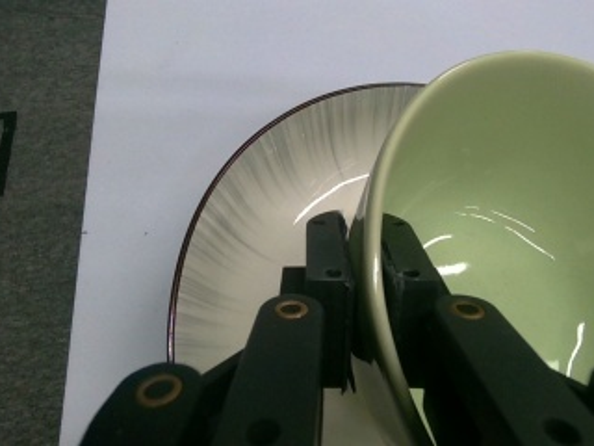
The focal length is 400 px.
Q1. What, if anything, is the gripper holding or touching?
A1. The rim of a green bowl

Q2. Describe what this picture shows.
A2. A black gripper pinches the edge of a glossy light green bowl over a pale, dark-rimmed plate on a white surface, with dark grey carpet-like material at the left.

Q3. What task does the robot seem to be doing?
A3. It seems to be placing a bowl onto a plate or lifting it off.

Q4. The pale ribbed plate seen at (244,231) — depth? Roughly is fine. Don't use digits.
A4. Thirteen centimetres

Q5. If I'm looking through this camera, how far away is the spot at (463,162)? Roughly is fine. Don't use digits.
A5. Twelve centimetres

